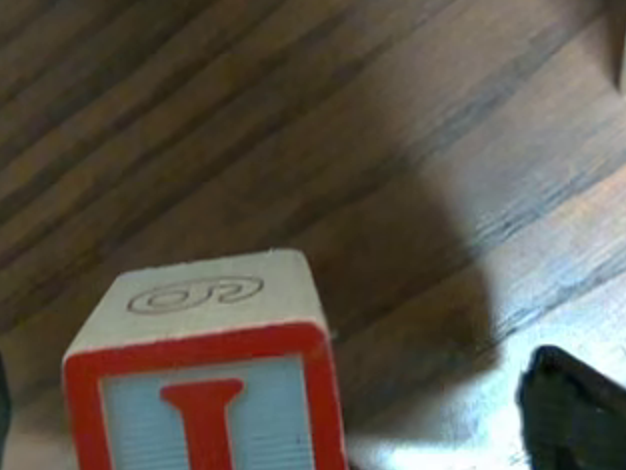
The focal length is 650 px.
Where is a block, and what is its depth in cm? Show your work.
Pixel: (201, 381)
Edges: (71, 416), (332, 379)
Span in the image = √((332 − 71)² + (416 − 379)²) = 264 px
Real span ≈ 2.9 cm
Depth = focal length × real span ÷ span in the image = 650 × 2.9 ÷ 264 = 7.1 cm
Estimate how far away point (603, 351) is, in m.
0.104
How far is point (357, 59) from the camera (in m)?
0.098
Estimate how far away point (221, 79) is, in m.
0.098
